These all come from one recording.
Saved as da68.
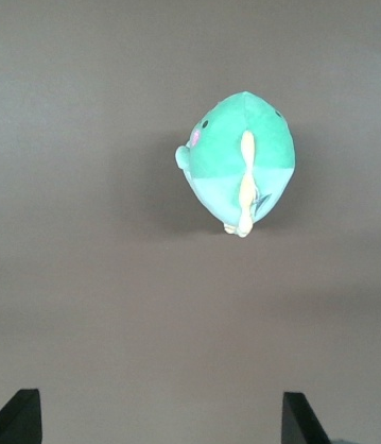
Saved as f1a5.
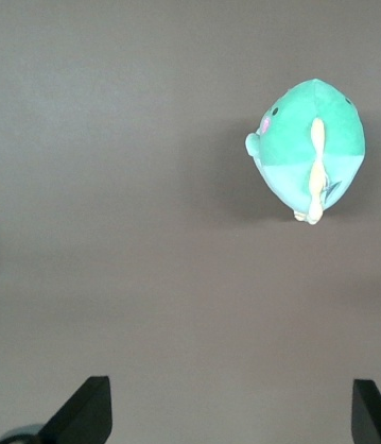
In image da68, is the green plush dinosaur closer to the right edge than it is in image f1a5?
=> No.
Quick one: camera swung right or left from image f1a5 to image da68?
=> Right.
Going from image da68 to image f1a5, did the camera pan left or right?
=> Left.
